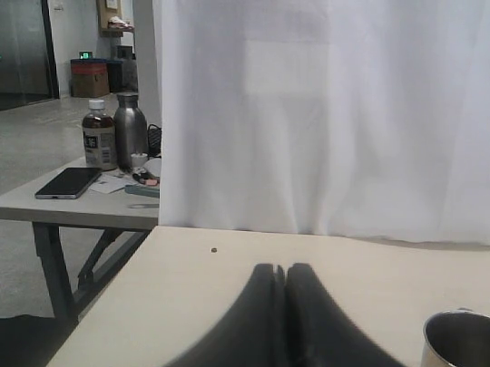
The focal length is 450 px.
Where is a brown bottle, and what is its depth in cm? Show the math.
Position in the image: (100, 151)
Edges: (95, 100), (102, 169)
Apparent span = sqrt((102 - 95)**2 + (169 - 100)**2) = 69 px
Actual span ~ 15.9 cm
Depth = focal length * actual span / apparent span = 450 * 15.9 / 69 = 103.7 cm
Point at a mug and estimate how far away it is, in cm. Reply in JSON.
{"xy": [476, 357], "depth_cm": 39.6}
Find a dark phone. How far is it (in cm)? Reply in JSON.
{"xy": [69, 185], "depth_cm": 90.9}
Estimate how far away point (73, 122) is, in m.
4.09
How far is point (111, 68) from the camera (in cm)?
472.7
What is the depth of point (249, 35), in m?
0.61
